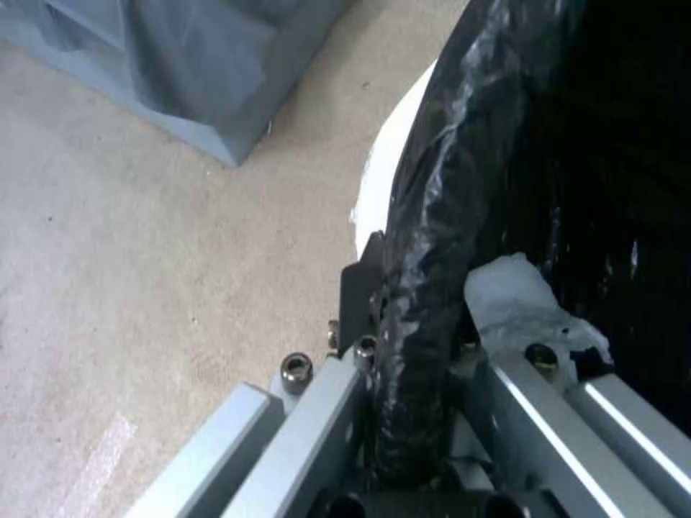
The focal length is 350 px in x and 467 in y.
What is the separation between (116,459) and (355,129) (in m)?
0.504

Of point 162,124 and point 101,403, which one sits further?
point 162,124

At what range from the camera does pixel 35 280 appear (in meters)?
0.666

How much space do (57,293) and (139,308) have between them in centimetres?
20.4

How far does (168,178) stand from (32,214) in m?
0.350

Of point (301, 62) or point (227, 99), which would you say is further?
point (301, 62)

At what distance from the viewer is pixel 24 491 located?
1.640 ft

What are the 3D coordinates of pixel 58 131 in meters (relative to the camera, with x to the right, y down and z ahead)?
(-0.690, -0.237, 0.835)

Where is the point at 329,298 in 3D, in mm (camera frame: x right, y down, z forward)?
(-22, 36, 477)

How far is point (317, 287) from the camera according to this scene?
488mm

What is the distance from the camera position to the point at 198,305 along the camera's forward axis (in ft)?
1.756

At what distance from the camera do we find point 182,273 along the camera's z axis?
1.860ft

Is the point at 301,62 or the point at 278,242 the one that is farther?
the point at 301,62

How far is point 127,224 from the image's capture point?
64.6 cm

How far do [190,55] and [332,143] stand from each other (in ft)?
0.758

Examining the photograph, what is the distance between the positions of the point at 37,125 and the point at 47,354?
542mm

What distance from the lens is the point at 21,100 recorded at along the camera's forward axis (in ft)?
3.105

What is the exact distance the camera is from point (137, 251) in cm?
61.5

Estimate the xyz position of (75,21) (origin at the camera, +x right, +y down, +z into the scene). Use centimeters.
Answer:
(-37.7, -25.3, 48.5)

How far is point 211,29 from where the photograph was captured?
406mm

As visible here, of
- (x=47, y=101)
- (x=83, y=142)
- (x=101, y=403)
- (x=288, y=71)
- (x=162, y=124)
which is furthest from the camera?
(x=47, y=101)

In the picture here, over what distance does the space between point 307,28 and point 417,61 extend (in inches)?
7.65

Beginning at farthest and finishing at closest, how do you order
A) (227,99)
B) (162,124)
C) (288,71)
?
1. (162,124)
2. (288,71)
3. (227,99)
